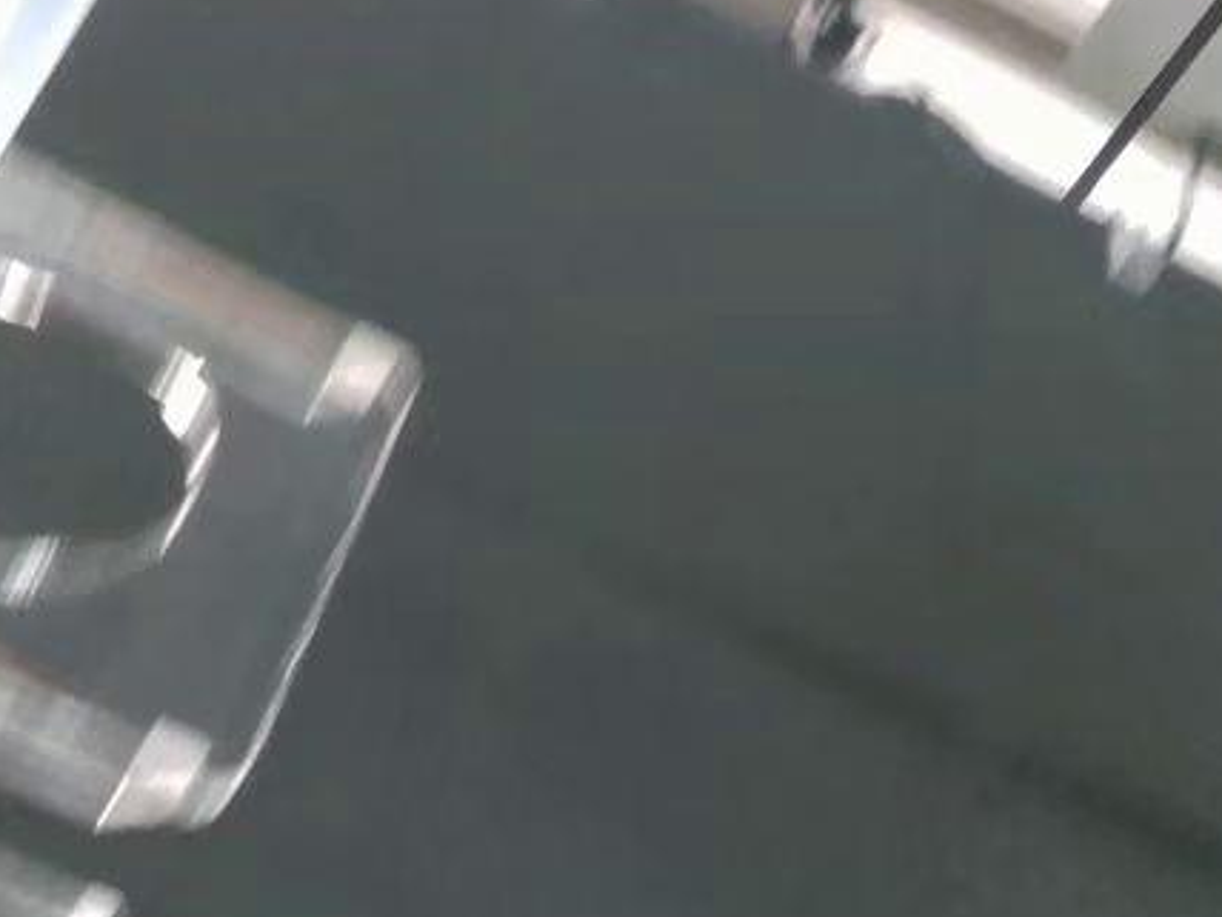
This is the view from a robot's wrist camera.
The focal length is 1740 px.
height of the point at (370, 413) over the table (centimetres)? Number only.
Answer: 19.9
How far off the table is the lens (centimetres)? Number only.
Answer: 36.0
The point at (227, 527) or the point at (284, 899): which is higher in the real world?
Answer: point at (227, 527)
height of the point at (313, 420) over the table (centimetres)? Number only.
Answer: 19.8
